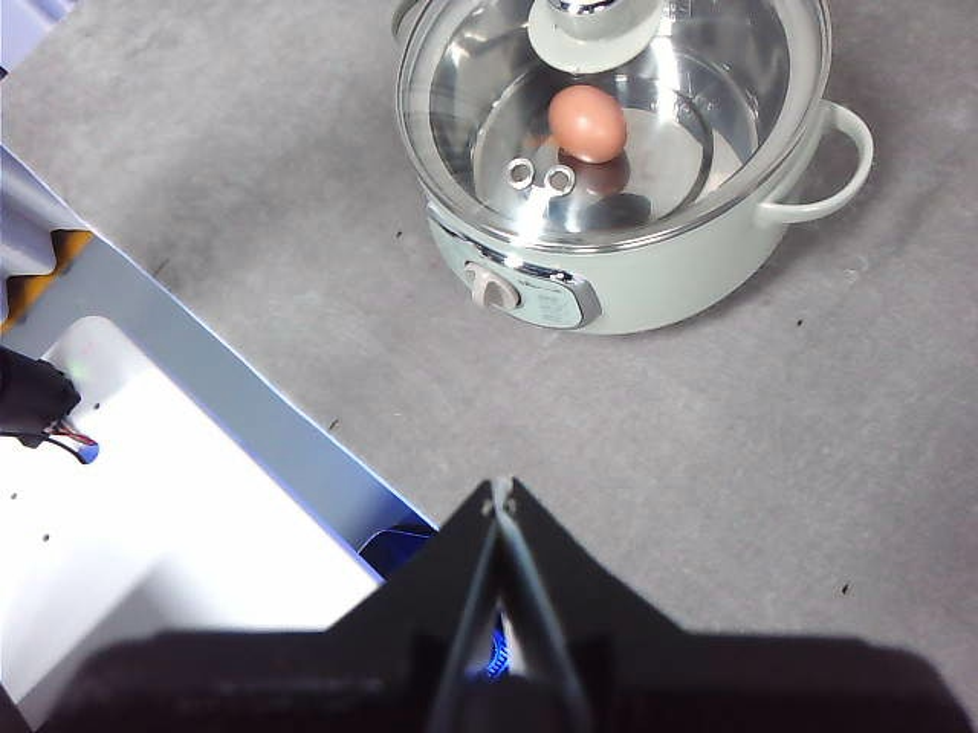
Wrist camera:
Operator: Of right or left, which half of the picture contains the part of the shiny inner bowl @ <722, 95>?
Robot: Right.
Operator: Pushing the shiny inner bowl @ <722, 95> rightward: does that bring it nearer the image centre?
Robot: No.
